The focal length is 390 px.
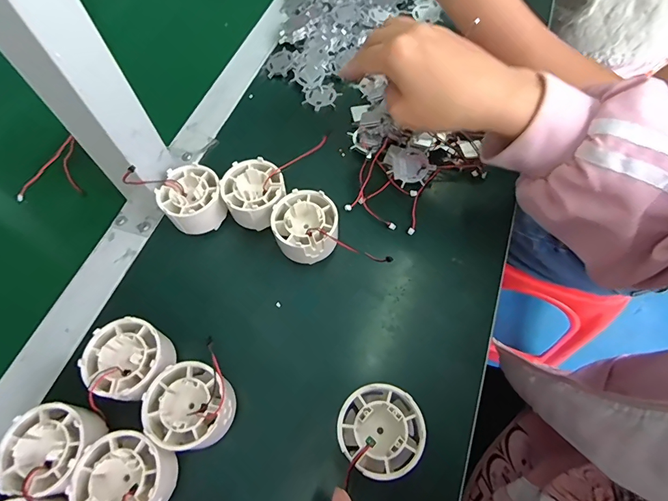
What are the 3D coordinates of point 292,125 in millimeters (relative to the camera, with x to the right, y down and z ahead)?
(-43, -130, 410)

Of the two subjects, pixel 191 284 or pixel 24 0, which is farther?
pixel 191 284

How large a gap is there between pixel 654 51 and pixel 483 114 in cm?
78.5

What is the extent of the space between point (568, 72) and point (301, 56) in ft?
0.876

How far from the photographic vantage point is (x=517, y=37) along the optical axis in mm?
348

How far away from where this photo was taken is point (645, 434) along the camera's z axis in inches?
10.11

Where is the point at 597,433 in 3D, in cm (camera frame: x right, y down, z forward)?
(19.7, 13.6, 29.5)

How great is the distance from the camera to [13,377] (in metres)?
0.301

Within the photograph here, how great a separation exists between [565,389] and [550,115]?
25.2cm

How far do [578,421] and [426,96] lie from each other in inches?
11.09

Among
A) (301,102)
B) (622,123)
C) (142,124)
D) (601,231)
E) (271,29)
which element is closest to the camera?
(622,123)

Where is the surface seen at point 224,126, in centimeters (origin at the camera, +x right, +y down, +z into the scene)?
(-11.5, -13.0, 41.4)

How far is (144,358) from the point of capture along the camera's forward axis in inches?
10.63

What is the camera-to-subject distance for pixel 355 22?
46.1cm

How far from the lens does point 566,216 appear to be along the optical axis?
0.274 meters

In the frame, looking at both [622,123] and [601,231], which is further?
[601,231]

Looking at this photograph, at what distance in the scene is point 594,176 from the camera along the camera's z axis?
0.249 metres

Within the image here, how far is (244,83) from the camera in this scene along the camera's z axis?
0.446 m

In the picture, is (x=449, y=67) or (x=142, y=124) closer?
(x=449, y=67)

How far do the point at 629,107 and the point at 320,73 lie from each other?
0.292m

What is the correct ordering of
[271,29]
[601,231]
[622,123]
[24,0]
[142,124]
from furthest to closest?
[271,29]
[142,124]
[601,231]
[622,123]
[24,0]

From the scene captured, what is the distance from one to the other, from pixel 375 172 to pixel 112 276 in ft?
0.818

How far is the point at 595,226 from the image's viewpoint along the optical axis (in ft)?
0.884
